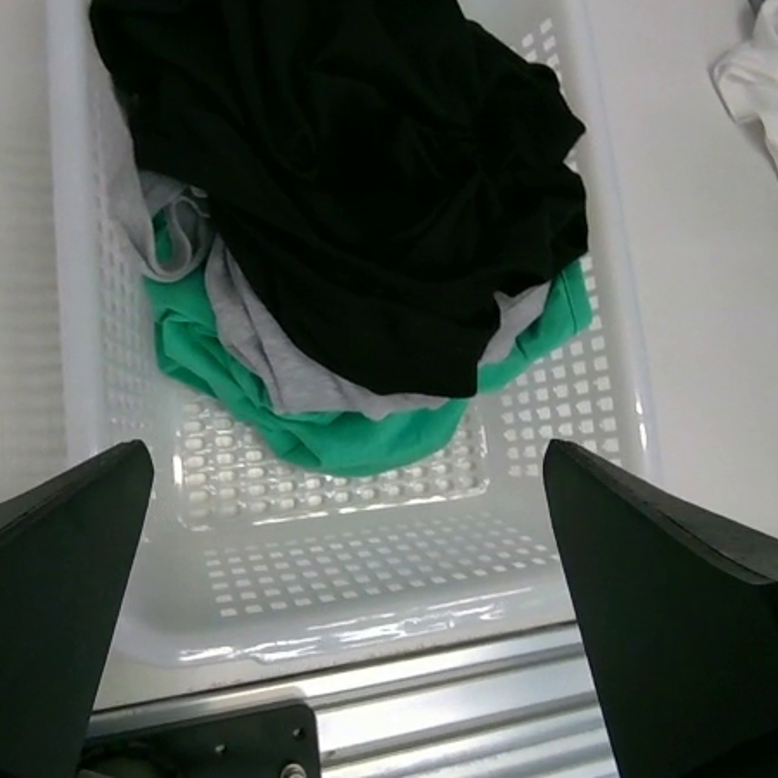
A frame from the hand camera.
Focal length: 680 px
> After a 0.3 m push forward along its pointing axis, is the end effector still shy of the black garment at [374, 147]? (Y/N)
N
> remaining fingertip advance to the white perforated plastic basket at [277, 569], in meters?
0.049
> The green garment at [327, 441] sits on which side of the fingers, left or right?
left
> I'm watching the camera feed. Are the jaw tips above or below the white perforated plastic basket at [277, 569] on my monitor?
above
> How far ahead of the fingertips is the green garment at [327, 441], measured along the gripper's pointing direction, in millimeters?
112
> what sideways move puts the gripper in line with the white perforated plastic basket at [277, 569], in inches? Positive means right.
-1.3
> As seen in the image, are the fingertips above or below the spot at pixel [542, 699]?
above
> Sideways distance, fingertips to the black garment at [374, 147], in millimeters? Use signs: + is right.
10
